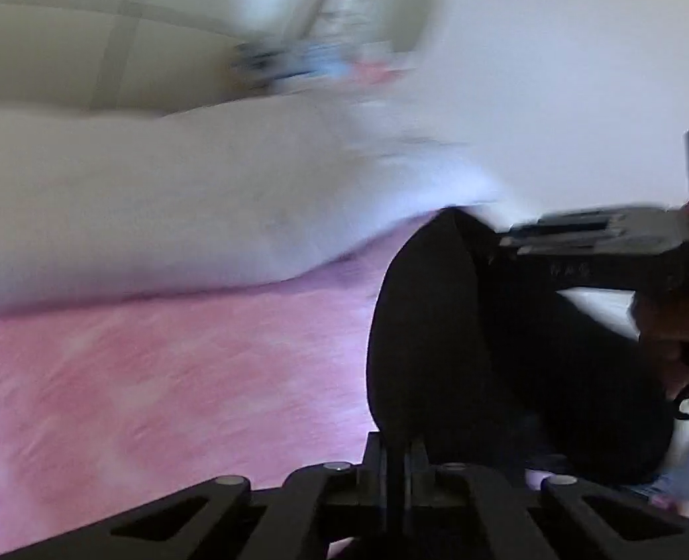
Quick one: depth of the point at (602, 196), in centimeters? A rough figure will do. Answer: 121 centimeters
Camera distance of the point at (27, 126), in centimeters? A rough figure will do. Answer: 83 centimeters
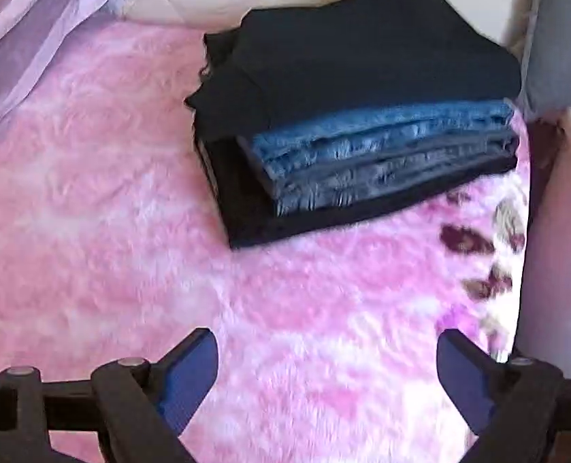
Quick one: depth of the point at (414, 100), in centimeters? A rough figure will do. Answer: 51 centimeters
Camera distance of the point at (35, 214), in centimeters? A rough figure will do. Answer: 57 centimeters
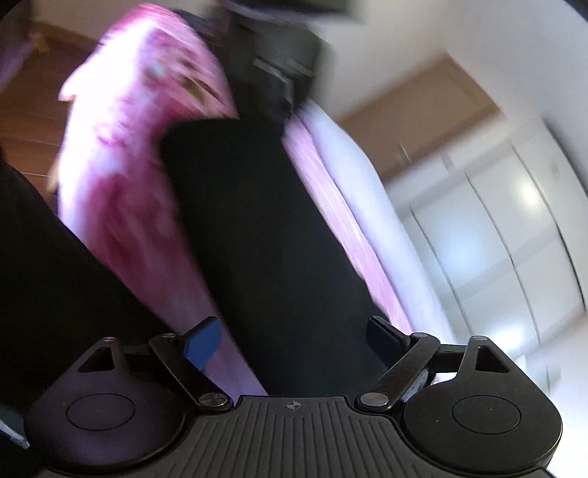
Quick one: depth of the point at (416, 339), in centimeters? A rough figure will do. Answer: 9 centimeters
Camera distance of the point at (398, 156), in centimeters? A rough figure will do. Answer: 207 centimeters
